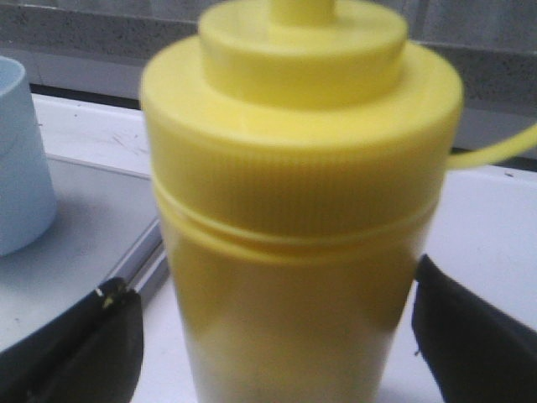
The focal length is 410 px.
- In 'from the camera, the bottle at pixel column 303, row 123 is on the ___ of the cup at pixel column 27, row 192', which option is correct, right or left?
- Right.
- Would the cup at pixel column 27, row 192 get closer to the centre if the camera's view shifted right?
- No.
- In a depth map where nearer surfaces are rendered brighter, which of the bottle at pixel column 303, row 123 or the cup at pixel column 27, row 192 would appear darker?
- The cup.
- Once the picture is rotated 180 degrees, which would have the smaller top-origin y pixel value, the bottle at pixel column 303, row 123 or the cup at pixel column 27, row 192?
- The cup.
